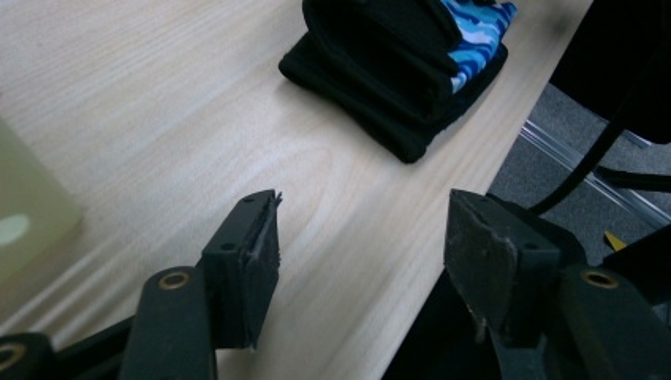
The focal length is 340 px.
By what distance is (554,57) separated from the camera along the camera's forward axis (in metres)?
0.213

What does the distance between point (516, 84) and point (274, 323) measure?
0.179 m

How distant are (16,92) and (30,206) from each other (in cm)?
5.9

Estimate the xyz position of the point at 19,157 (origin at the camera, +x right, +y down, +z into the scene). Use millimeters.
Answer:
(-71, -7, 77)

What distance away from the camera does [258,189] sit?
0.411 feet

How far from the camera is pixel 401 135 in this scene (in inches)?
5.42

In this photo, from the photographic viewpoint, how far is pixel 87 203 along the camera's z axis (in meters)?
0.108

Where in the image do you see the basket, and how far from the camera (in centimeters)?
[32, 211], 8.8 centimeters

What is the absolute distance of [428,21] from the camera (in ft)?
0.462

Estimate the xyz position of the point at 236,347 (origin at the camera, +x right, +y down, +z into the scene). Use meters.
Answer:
(-0.020, 0.032, 0.070)

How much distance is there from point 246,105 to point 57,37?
0.075m

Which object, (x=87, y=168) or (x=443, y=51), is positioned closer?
(x=87, y=168)

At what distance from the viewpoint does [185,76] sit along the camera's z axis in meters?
0.138

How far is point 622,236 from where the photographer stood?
1.149 metres

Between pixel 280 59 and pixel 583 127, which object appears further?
pixel 583 127

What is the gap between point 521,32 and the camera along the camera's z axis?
217 millimetres

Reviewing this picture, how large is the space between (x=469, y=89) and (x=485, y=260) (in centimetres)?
10.7

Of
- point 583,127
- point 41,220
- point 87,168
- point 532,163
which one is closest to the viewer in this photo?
point 41,220
